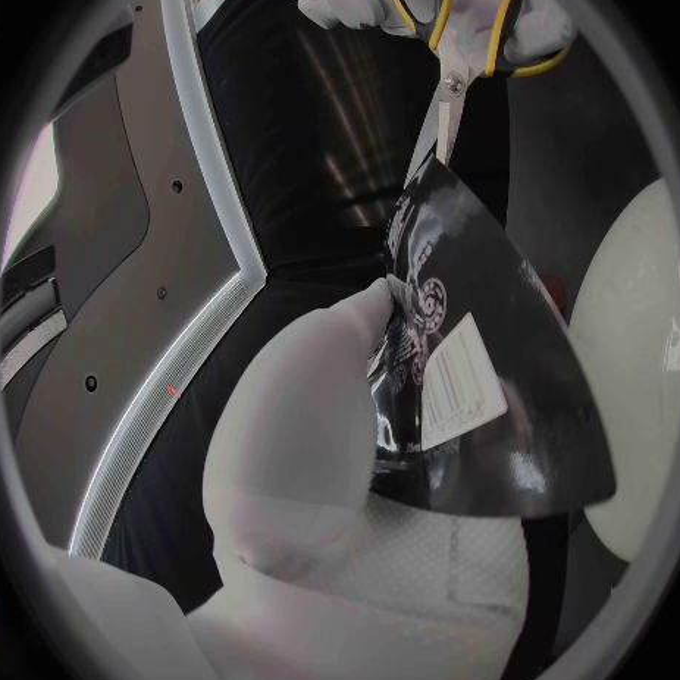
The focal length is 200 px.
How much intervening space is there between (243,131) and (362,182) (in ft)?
3.272

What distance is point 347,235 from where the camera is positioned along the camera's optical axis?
1.351 meters

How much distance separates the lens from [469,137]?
663mm

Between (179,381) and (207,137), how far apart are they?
1.486m

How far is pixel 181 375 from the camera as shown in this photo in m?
1.197

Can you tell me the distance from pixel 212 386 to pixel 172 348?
0.389 m

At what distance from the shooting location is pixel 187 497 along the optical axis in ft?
2.399

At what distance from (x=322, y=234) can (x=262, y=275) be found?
691 mm

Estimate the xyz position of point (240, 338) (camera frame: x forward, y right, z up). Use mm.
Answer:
(1412, -758, 8)

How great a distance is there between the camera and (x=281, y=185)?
1.293 m

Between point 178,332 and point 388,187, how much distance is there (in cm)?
163.8

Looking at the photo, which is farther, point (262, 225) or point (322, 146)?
point (262, 225)

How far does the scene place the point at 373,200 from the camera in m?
1.147

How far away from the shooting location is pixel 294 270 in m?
1.679

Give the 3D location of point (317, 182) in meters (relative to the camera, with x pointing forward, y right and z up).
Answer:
(1.205, -0.155, 0.861)

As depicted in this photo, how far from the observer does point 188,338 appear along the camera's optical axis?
4.076 feet

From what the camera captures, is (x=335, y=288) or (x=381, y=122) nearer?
(x=381, y=122)

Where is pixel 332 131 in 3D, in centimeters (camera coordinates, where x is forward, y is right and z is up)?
(98.2, -5.2, 103.4)

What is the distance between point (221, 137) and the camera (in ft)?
3.632

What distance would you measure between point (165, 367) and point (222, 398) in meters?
0.526

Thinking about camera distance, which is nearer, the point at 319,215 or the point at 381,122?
the point at 381,122
